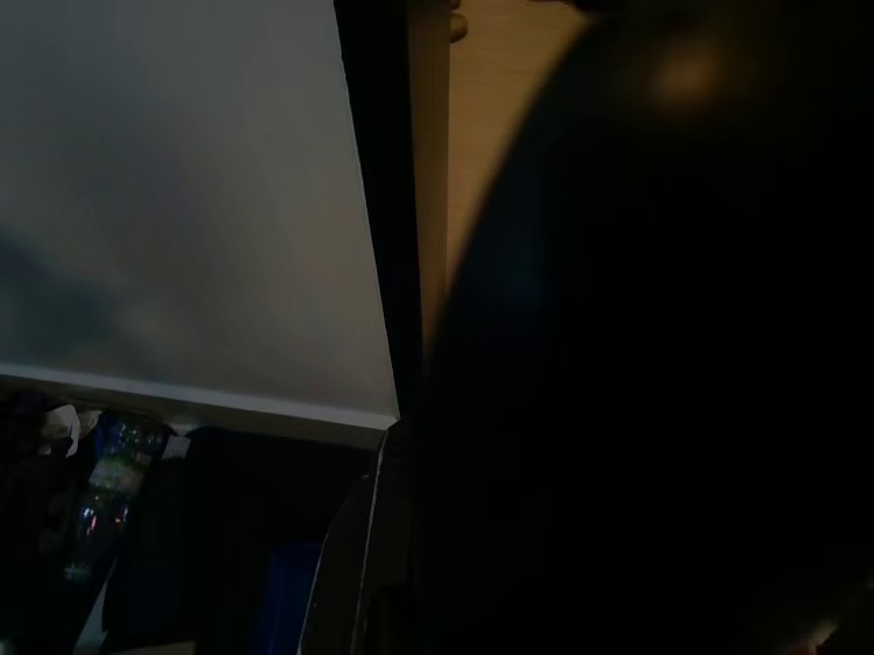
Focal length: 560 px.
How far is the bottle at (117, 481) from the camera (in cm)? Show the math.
Actual size: about 16.0 cm
Endpoints: (97, 565), (133, 422)
Size in pixels = sqrt((133 - 97)^2 + (565 - 422)^2) = 147 px
Distance = focal length * actual size / size in pixels = 560 * 16.0 / 147 = 61.0 cm
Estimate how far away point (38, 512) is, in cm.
61.4
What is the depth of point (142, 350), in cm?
55.7
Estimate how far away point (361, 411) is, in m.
0.62
